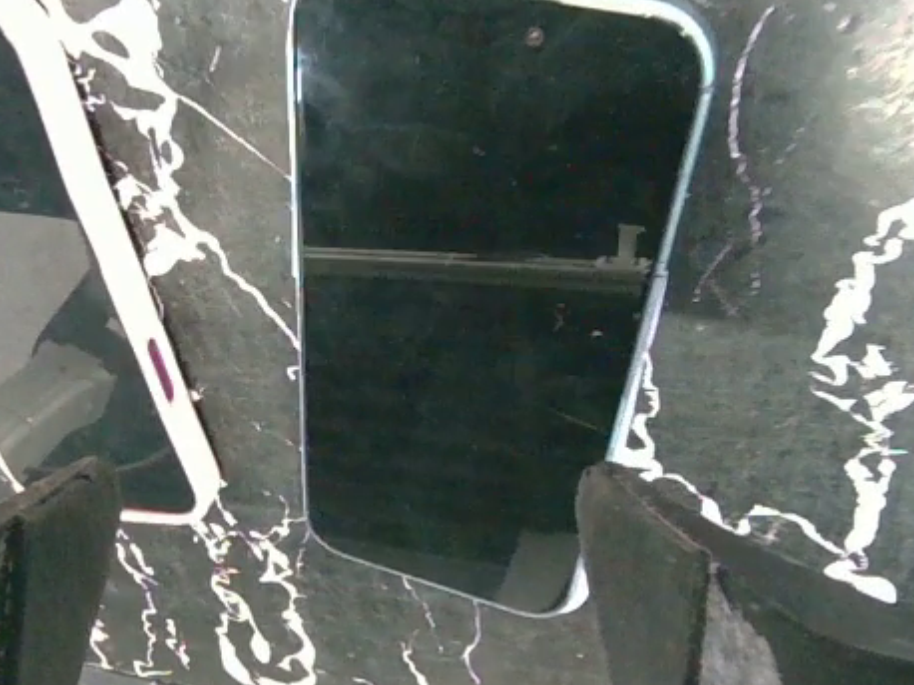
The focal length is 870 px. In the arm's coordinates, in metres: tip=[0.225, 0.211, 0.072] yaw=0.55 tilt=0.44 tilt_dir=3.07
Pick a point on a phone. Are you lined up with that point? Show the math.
Phone: at (503, 92)
Where the gripper would land: (434, 331)
Gap right in the image ≈ 0.012 m
Gap up in the image ≈ 0.052 m
Image right, in the arm's axes = (cos(yaw), sin(yaw)) = (cos(0.55), sin(0.55)) = (0.853, 0.523)
Image up, in the arm's axes = (-sin(yaw), cos(yaw)) = (-0.523, 0.853)
Move = gap right × image right + gap up × image up = 0.012 × (0.853, 0.523) + 0.052 × (-0.523, 0.853) = (-0.017, 0.051) m
New position = tip + move = (0.225, 0.211) + (-0.017, 0.051) = (0.208, 0.262) m
Length of the move = √((-0.017)² + 0.051²) = 0.054 m
Lined up (within 0.02 m)? 0.054 ≥ 0.02, so no
